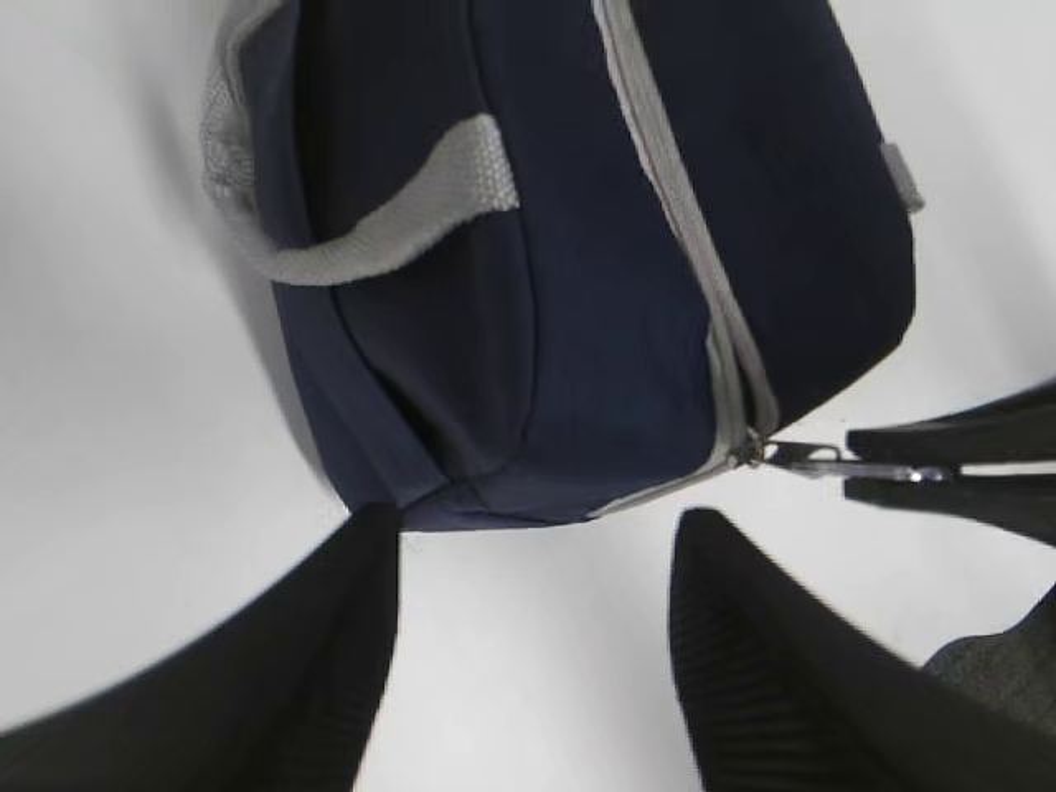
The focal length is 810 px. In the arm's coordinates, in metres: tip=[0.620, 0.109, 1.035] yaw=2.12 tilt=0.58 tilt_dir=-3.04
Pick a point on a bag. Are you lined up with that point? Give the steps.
Bag: at (644, 325)
Where the gripper would land: (375, 521)
Error right in the picture ~ 0.039 m
Error up in the picture ~ 0.052 m
Picture right, in the arm's axes = (cos(yaw), sin(yaw)) = (cos(2.12), sin(2.12)) = (-0.522, 0.853)
Picture up, in the arm's axes = (-sin(yaw), cos(yaw)) = (-0.853, -0.522)
Move = error right * picture right + error up * picture up = 0.039 * (-0.522, 0.853) + 0.052 * (-0.853, -0.522) = (-0.065, 0.006) m
New position = tip + move = (0.620, 0.109) + (-0.065, 0.006) = (0.555, 0.115) m
Distance to move = sqrt((-0.065)**2 + 0.006**2) = 0.065 m
Lined up (within 0.02 m)? 0.065 >= 0.02, so no
